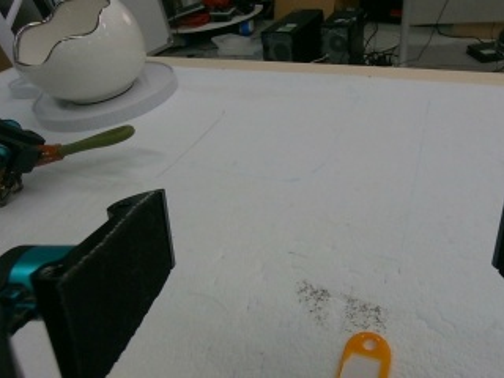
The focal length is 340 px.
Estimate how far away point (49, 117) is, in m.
0.376
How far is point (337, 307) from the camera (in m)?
0.183
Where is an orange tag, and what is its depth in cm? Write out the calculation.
Position in the image: (366, 355)
Edges: (342, 355), (389, 355)
Size in the image = 389 - 342 = 47 px
Real size ≈ 2.2 cm
Distance from the camera = focal length * real size / size in the image = 340 * 2.2 / 47 = 15.9 cm
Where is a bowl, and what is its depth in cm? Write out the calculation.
Position in the image: (79, 51)
Edges: (14, 51), (144, 51)
Size in the image = 144 - 14 = 130 px
Real size ≈ 13.7 cm
Distance from the camera = focal length * real size / size in the image = 340 * 13.7 / 130 = 35.8 cm
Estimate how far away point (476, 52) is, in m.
1.923
